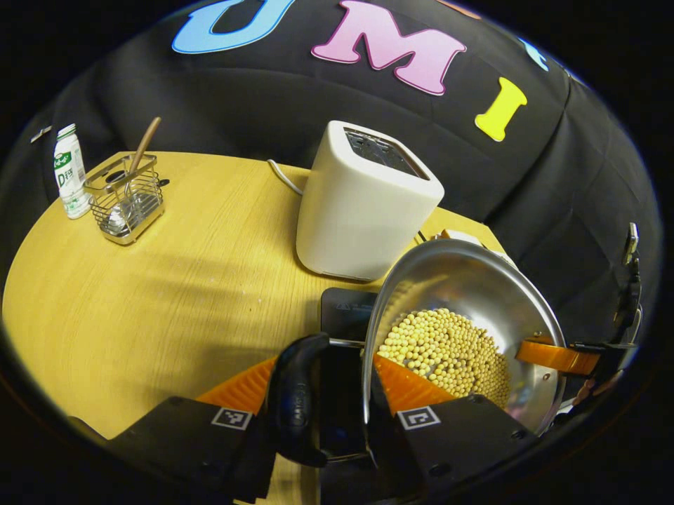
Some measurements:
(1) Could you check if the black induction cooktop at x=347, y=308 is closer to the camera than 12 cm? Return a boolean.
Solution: false
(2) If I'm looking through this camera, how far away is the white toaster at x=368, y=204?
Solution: approximately 19.7 cm
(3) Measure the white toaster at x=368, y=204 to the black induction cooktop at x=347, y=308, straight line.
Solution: approximately 10.4 cm
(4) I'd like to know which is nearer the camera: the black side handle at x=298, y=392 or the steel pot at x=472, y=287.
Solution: the black side handle
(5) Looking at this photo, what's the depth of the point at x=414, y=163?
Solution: approximately 23.7 cm
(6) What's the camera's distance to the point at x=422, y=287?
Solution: approximately 21.1 cm
